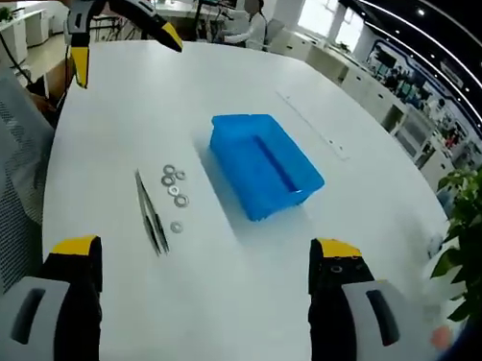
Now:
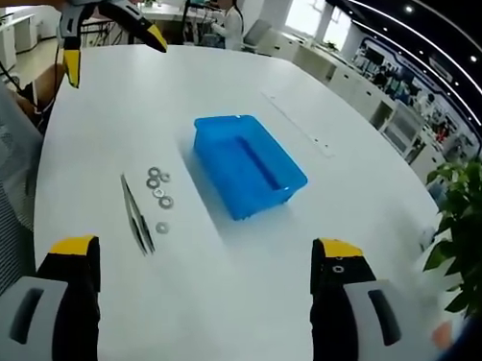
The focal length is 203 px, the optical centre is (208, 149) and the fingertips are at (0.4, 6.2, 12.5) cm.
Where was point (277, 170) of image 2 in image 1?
[293, 171]
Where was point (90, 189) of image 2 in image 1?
[103, 186]
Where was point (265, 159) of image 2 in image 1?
[282, 160]
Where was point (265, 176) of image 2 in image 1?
[281, 176]
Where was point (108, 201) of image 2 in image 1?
[121, 199]
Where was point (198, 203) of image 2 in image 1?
[214, 202]
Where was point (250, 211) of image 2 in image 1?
[266, 212]
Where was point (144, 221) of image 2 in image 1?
[159, 219]
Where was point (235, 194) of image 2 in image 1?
[251, 194]
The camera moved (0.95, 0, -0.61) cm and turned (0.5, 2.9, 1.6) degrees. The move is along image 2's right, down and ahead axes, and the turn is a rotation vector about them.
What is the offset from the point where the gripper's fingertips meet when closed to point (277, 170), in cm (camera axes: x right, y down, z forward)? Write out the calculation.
Match in image 1: (293, 171)
Lens distortion: small
With the camera's turn undone = (293, 171) rotated by (-0.5, -2.9, -1.6) degrees = (282, 170)
Disparity in x = 282 − 277 = 5 px, too small to triangulate
Depth ≈ 32.3 cm
Right of the camera ≈ 11.3 cm
Down from the camera ≈ 3.5 cm
From the fingertips = (right, down, depth) − fingertips = (11.3, 3.5, 32.3) − (0.4, 6.2, 12.5) = (10.9, -2.7, 19.8) cm
If I closed now, would that point be between the fingertips? no
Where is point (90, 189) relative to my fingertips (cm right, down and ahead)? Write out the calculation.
Match in image 1: (103, 186)
Lens distortion: too large to triangulate
Depth ≈ 23.8 cm
Right of the camera ≈ -16.0 cm
Down from the camera ≈ 5.5 cm
From the fingertips = (right, down, depth) − fingertips = (-16.0, 5.5, 23.8) − (0.4, 6.2, 12.5) = (-16.4, -0.7, 11.3) cm
If I closed now, would that point be between the fingertips? no
